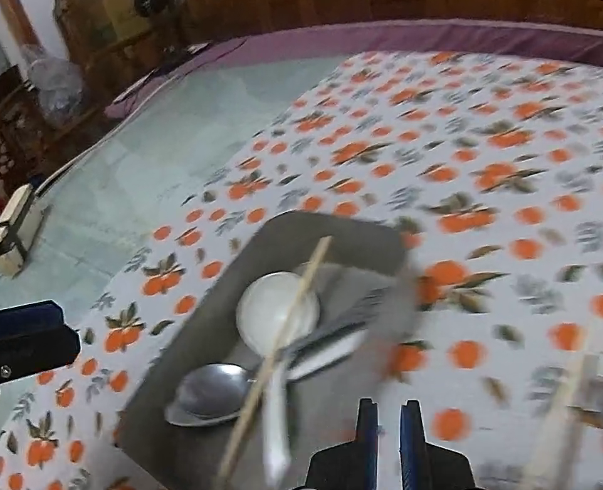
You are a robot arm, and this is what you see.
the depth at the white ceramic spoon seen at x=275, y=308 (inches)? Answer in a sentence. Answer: The estimated depth of the white ceramic spoon seen at x=275, y=308 from the camera is 12.1 in.
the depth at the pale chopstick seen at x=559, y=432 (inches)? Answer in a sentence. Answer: The estimated depth of the pale chopstick seen at x=559, y=432 from the camera is 7.7 in.
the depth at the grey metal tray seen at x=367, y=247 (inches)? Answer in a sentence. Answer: The estimated depth of the grey metal tray seen at x=367, y=247 from the camera is 12.2 in.
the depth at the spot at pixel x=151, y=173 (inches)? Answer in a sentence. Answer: The estimated depth of the spot at pixel x=151, y=173 from the camera is 25.3 in.
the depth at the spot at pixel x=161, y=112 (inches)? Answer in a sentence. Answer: The estimated depth of the spot at pixel x=161, y=112 from the camera is 33.9 in.
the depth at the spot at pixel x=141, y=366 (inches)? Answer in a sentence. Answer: The estimated depth of the spot at pixel x=141, y=366 from the camera is 13.7 in.
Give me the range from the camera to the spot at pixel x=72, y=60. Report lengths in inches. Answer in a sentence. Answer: The spot at pixel x=72, y=60 appears at a camera distance of 69.1 in.
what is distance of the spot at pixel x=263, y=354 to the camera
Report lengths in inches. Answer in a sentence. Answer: Measured from the camera, the spot at pixel x=263, y=354 is 11.5 in away.
